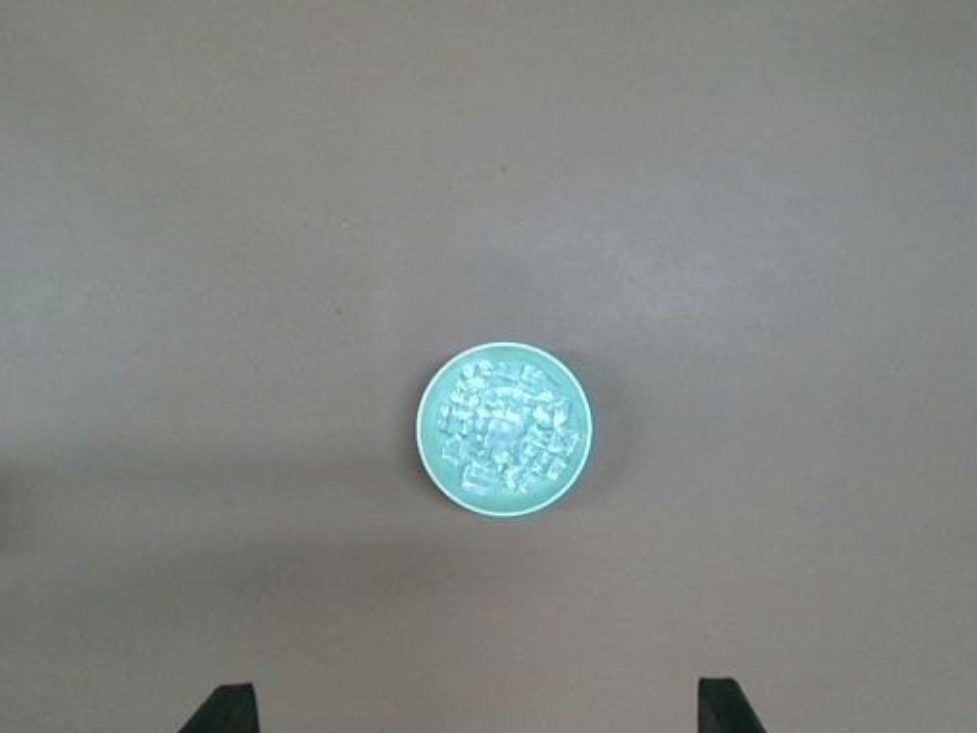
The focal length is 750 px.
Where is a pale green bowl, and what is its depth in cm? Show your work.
Position in the image: (499, 505)
Edge pixels: (418, 429), (591, 429)
Apparent size = 591 - 418 = 173 px
True size ≈ 13.5 cm
Distance from the camera = focal length * true size / apparent size = 750 * 13.5 / 173 = 58.5 cm
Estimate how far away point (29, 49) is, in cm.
58.7
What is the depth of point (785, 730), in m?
0.659
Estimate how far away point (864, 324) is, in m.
0.623
